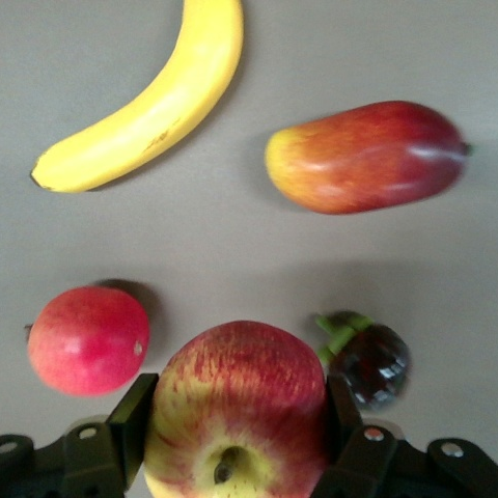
(1) With one ping from a sonar on the camera, would it pick up the echo off the pinkish-red round fruit seen at (89, 334) after the one off the apple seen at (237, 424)?
Solution: yes
(2) If you flipped this picture across its vertical axis, on which side of the apple would the yellow banana be: left or right?
Solution: right
(3) With scissors working up from the picture's bottom, which of the yellow banana or the pinkish-red round fruit seen at (89, 334) do they reach first?
Solution: the pinkish-red round fruit
(4) With a dark bar growing down from the image's top, would the yellow banana stay uncovered longer than the pinkish-red round fruit seen at (89, 334)?
Solution: no
(5) Were this image turned on its side counterclockwise, would the apple be shown above or below the yellow banana?
Solution: above
(6) Under the convention that brightness falls off with distance from the lens in a depth image, which object shows up more dimly, the apple or the yellow banana?
Solution: the yellow banana
